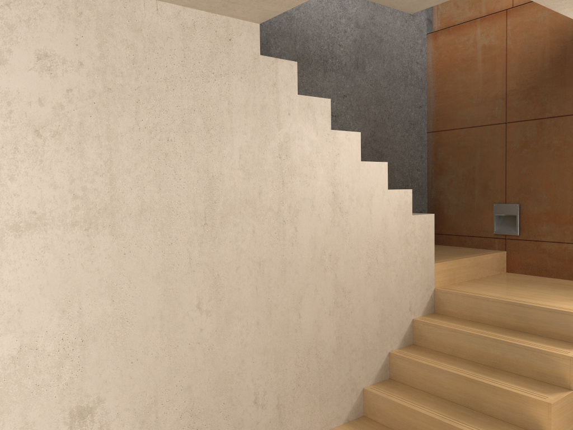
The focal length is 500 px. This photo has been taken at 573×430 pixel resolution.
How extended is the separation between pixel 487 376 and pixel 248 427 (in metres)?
1.39

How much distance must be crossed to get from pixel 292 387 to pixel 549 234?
8.07 ft

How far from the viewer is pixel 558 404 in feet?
8.28

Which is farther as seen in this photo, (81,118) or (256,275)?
(256,275)

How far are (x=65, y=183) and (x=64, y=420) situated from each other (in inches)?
38.6

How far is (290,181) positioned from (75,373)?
1.41m

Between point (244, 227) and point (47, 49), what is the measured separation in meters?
1.20

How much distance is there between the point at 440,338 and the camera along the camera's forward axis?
3.28 metres

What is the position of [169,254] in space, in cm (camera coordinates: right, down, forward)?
(-55, 19, 233)

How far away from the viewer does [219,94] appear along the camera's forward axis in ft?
8.09

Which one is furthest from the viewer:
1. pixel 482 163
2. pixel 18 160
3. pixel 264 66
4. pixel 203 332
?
pixel 482 163

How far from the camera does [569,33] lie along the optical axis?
373cm

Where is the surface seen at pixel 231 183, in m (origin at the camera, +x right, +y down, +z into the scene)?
(-0.28, -0.16, 2.53)

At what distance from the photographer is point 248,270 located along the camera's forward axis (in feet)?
8.54

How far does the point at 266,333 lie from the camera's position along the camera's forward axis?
269cm

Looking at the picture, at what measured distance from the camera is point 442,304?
3.55 metres

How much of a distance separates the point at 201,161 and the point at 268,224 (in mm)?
513

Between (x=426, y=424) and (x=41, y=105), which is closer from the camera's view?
(x=41, y=105)

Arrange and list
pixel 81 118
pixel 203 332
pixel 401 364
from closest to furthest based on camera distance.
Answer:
pixel 81 118 < pixel 203 332 < pixel 401 364

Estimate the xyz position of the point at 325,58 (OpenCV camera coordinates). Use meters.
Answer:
(0.31, -1.25, 3.96)

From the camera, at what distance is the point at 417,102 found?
15.3 feet

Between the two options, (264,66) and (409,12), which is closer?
(264,66)

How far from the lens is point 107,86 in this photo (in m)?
2.13
